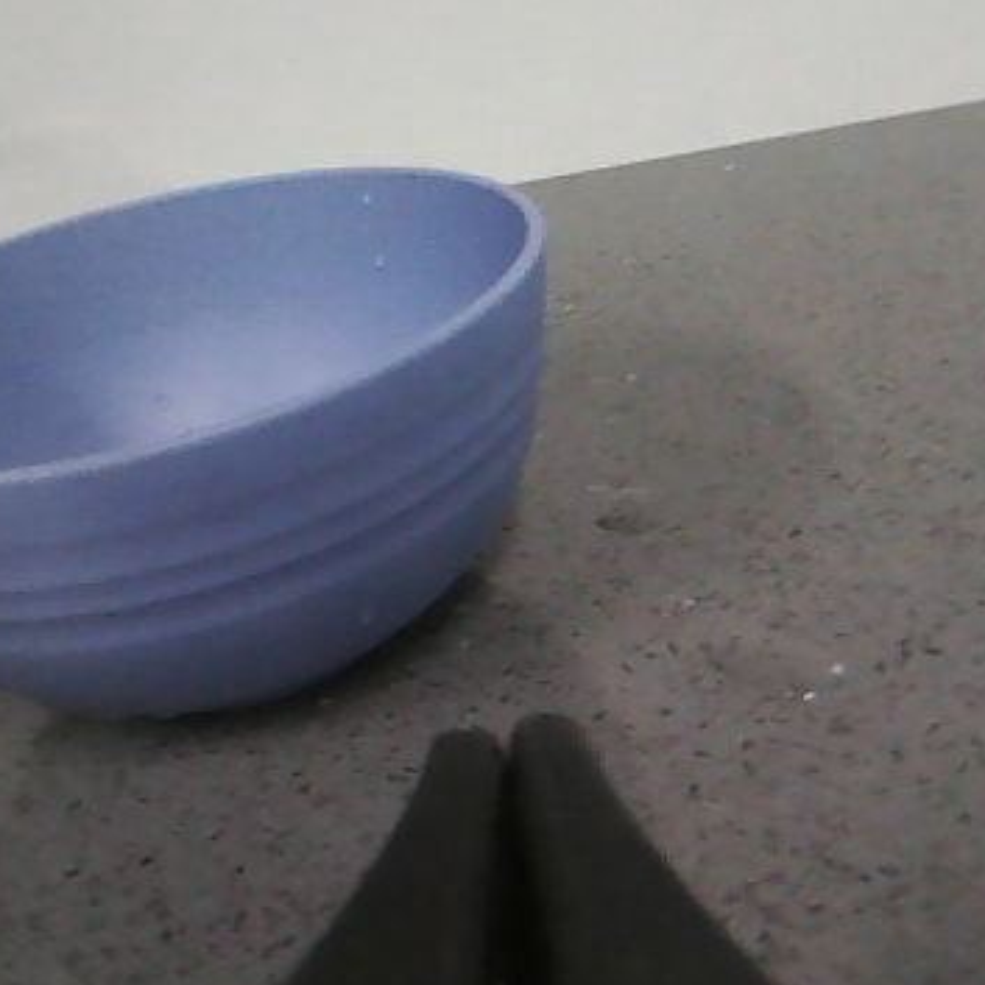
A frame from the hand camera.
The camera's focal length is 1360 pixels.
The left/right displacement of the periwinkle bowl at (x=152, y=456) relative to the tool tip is 50 millimetres to the left.
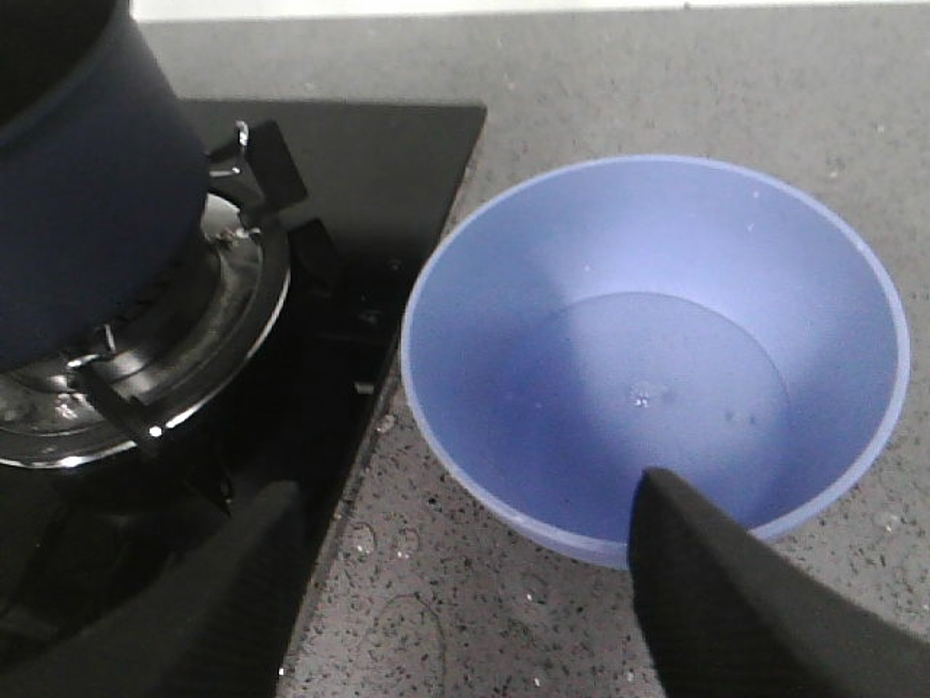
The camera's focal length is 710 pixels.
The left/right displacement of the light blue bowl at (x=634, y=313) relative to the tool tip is 68 millimetres to the right.
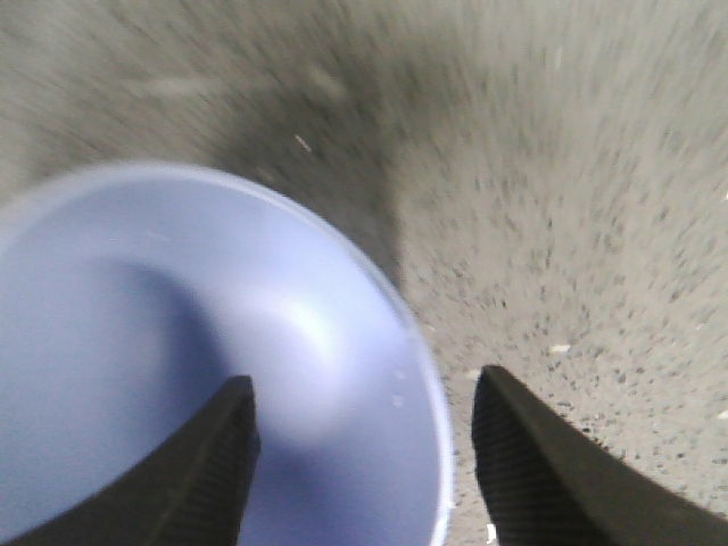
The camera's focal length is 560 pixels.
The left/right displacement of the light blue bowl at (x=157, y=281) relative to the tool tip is 76 millimetres to the left.
